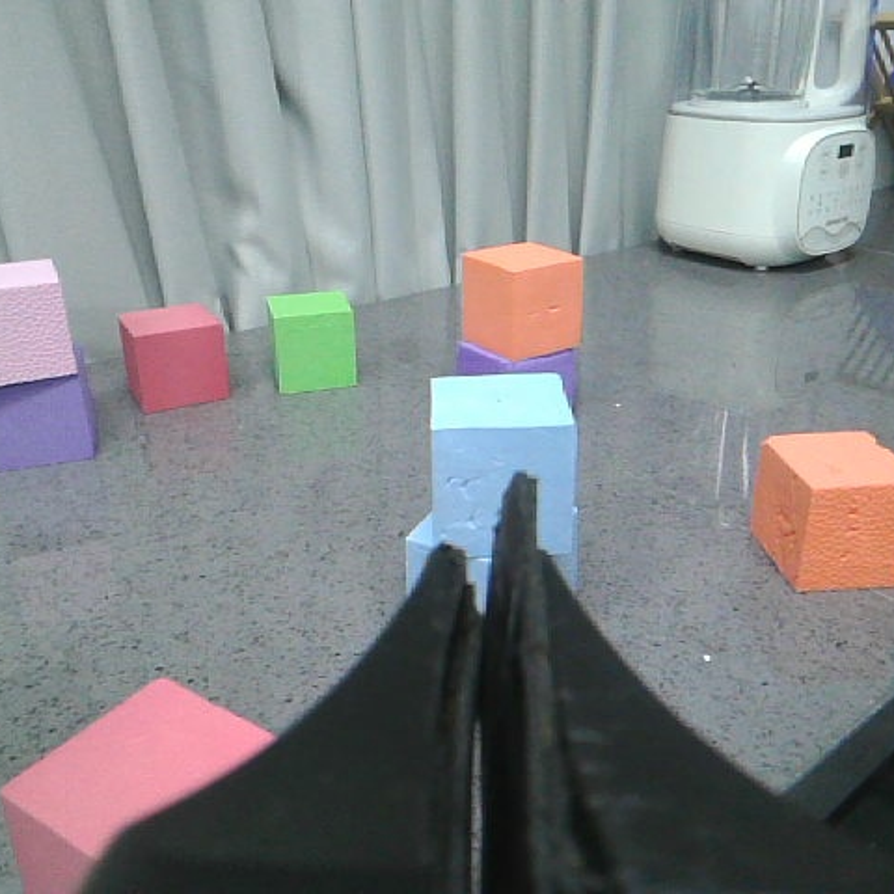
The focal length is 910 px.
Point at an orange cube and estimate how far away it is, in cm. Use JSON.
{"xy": [839, 516], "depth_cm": 45.0}
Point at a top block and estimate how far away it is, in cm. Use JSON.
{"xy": [6, 306], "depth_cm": 54.4}
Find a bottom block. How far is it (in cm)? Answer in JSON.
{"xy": [36, 423], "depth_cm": 58.1}
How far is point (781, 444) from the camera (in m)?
0.49
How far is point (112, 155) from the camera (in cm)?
73.7
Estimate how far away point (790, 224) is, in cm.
100.5
